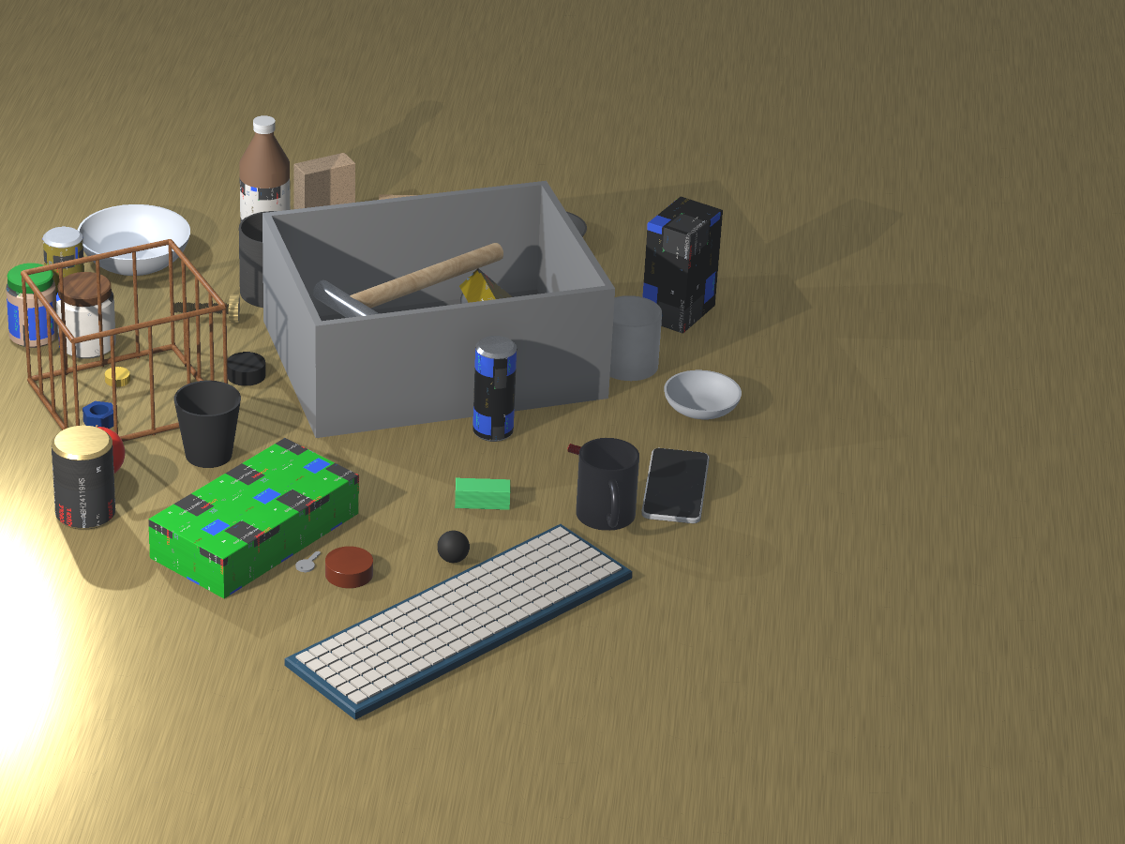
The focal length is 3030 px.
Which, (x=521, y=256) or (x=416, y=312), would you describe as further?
(x=521, y=256)

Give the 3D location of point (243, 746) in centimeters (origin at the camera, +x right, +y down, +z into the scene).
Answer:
(-35.8, 36.3, 339.7)

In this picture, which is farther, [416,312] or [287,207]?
[287,207]

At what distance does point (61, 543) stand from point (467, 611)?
51.7cm

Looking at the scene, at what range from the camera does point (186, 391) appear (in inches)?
151.86

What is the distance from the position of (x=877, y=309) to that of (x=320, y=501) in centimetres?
95.7

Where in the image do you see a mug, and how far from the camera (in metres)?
[635, 339], 4.039 metres

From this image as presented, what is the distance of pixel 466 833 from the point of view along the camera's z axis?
3.289 metres

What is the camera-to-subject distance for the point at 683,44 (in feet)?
16.225

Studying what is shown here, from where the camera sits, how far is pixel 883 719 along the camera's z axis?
3.487 meters

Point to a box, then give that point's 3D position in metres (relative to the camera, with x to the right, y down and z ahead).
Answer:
[324, 181], at (-0.341, -0.345, 4.351)

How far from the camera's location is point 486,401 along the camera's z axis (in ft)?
12.798

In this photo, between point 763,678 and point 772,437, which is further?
point 772,437

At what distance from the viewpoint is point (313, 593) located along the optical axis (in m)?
3.643

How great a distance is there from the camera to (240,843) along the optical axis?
325.9 cm

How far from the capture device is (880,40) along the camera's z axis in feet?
16.369

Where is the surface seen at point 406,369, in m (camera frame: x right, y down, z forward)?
(-0.201, -0.067, 3.911)

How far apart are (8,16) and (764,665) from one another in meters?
2.009

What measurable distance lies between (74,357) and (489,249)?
24.67 inches
